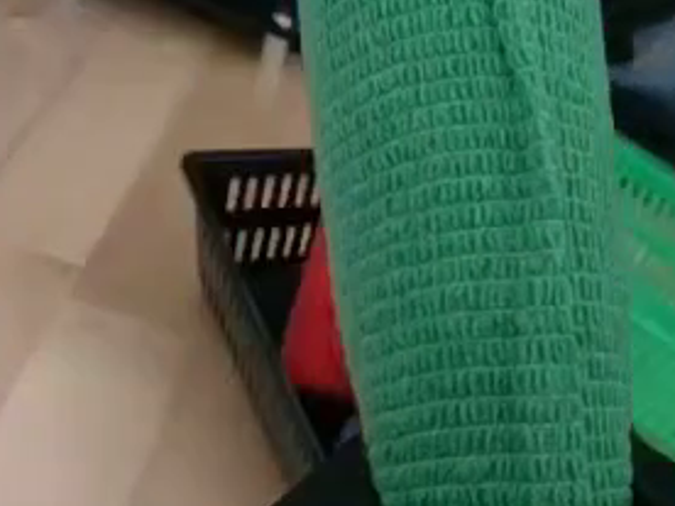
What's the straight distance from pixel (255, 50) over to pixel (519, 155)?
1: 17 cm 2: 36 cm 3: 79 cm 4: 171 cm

2: 36 cm

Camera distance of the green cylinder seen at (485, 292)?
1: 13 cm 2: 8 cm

2: 8 cm

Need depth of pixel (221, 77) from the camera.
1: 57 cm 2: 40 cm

2: 40 cm

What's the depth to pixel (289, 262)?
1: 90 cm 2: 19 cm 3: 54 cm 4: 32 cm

4: 32 cm

